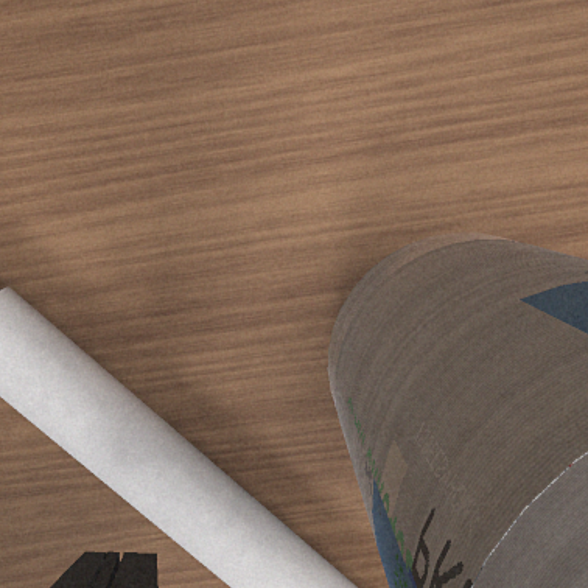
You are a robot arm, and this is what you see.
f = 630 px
pixel (315, 355) camera depth (cm):
13.7
sensor-to-marker @ (162, 476) distance (cm):
12.3
the bottle @ (529, 490) depth value (cm):
4.7
pixel (310, 41) z distance from camera (cm):
12.5
pixel (80, 218) camera range (cm):
12.9
